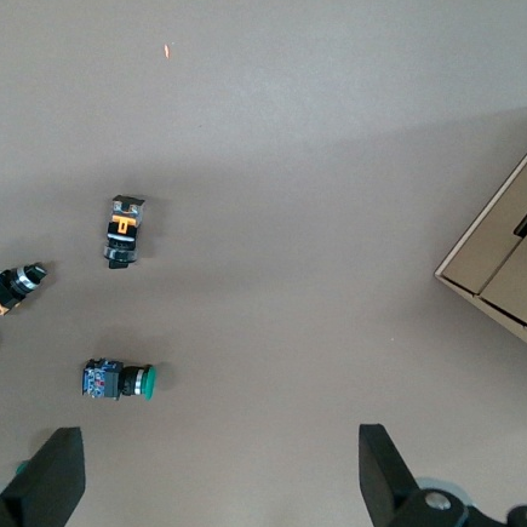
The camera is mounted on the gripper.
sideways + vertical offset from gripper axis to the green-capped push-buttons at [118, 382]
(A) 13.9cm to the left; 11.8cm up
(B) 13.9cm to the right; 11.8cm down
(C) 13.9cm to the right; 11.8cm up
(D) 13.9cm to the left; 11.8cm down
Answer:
D
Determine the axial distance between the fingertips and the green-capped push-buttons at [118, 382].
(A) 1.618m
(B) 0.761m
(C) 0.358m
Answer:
C
